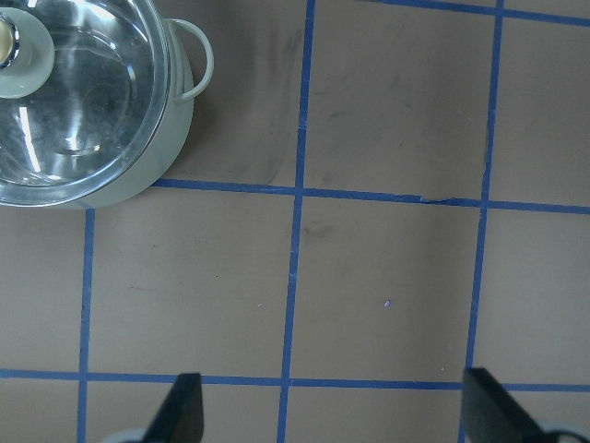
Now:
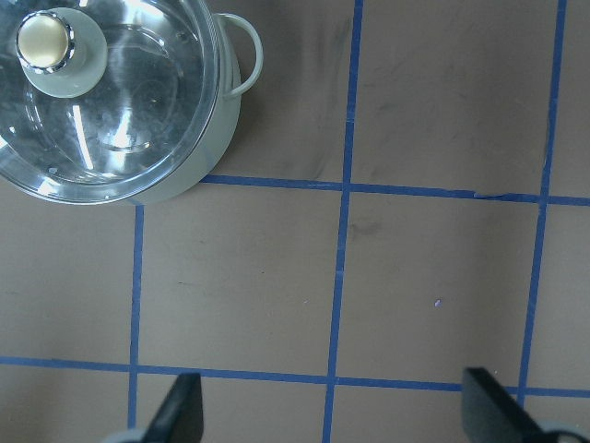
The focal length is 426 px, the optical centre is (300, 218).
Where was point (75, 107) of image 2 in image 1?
[21, 108]
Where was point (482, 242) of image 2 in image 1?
[428, 244]
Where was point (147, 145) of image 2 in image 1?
[97, 148]
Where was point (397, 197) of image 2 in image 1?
[348, 201]
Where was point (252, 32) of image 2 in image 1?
[202, 38]
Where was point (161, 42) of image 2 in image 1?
[113, 46]
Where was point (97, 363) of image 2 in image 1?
[44, 371]
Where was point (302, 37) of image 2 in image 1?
[255, 45]
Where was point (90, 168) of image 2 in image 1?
[36, 170]
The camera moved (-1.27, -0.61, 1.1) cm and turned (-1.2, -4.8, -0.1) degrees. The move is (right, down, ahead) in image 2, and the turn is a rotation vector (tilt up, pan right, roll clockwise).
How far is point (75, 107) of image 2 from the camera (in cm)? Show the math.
In image 1: (21, 108)
Lens distortion: small
Corrected for the turn = (21, 108) rotated by (1.2, 4.8, 0.1) degrees = (68, 104)
Disparity in x = 68 − 75 = -7 px, too small to triangulate
Depth ≈ 39.3 cm
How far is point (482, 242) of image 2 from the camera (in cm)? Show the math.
In image 1: (428, 244)
Lens distortion: small
Corrected for the turn = (428, 244) rotated by (1.2, 4.8, 0.1) degrees = (468, 236)
Disparity in x = 468 − 482 = -14 px
Pixels from centre = 468 − 300 = 168 px
Depth = (focal length × move right − pixels from centre × move ahead) / disparity = (426 × (-1.27) − 168 × 1.1) / (-14) = (-541.02 − 184.8) / (-14) = -725.82 / (-14) = 51.8 cm
